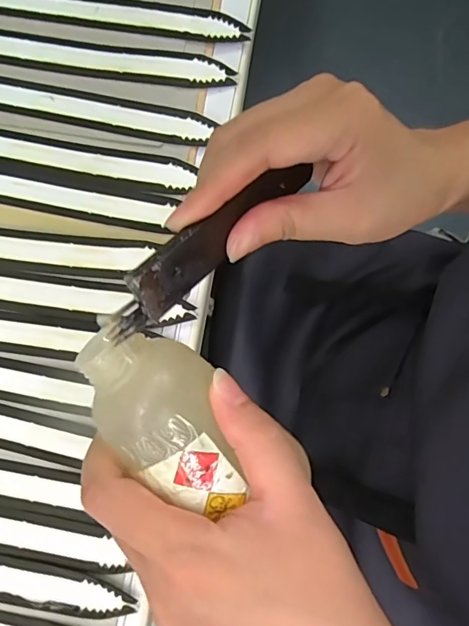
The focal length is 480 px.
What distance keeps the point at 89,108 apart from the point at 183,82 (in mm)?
94

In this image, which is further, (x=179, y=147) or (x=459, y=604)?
(x=179, y=147)

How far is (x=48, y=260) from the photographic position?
42.4 cm

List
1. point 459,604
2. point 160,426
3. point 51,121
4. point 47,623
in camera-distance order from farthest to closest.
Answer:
point 51,121 > point 47,623 > point 459,604 > point 160,426

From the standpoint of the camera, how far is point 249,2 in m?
0.477

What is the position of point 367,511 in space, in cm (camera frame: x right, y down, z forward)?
(10.1, 15.2, 38.7)

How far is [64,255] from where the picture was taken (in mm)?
423

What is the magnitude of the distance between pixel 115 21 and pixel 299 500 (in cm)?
46.5

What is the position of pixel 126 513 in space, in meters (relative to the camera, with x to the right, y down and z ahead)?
(-0.043, 0.079, 0.192)

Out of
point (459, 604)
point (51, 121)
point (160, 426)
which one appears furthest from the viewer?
point (51, 121)

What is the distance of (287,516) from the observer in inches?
7.71

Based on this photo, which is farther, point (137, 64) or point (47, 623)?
point (137, 64)

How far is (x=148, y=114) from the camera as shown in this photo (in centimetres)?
44.5

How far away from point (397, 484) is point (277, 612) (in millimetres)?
214

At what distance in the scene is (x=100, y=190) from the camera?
43.5 cm

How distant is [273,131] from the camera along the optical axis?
0.187 metres

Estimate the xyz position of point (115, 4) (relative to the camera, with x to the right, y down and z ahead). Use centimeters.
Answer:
(-11.8, -30.5, 45.7)

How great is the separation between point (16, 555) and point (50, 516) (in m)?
0.040

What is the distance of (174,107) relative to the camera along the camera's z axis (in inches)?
17.53

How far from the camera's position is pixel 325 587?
192 mm

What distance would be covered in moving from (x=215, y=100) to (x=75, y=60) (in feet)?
0.468

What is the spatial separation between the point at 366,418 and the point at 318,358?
10.7 cm
